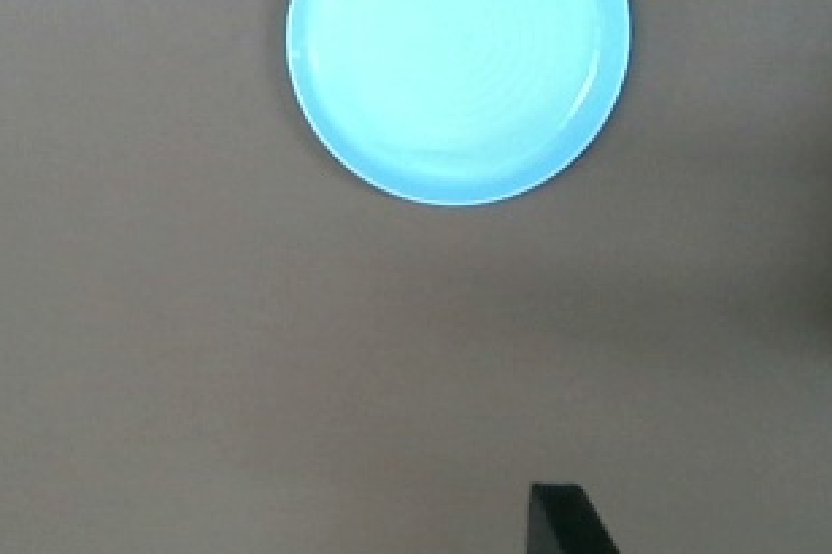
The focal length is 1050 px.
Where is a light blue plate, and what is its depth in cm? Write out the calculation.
Position in the image: (457, 14)
Endpoints: (287, 35), (628, 35)
Apparent size = 628 − 287 = 341 px
Physical size ≈ 18.5 cm
Depth = focal length × physical size ÷ apparent size = 1050 × 18.5 ÷ 341 = 57.0 cm
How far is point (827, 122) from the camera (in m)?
0.58
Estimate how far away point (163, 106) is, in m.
0.61
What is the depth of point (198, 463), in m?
0.64
